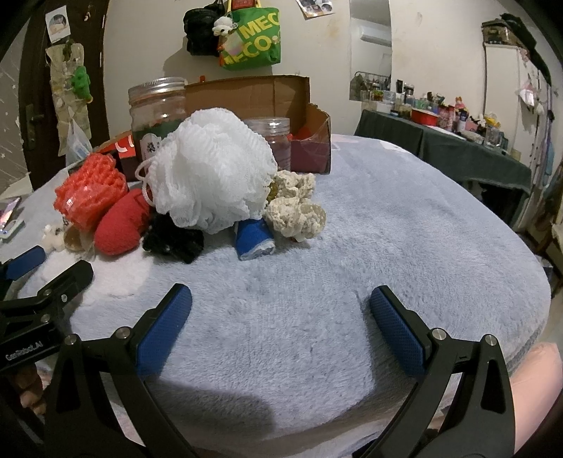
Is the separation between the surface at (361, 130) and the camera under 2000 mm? Yes
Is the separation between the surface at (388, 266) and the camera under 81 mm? No
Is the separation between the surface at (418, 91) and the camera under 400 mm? No
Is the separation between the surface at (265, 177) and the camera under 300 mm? Yes
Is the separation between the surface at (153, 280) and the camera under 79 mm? No
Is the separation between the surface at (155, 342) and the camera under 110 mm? Yes
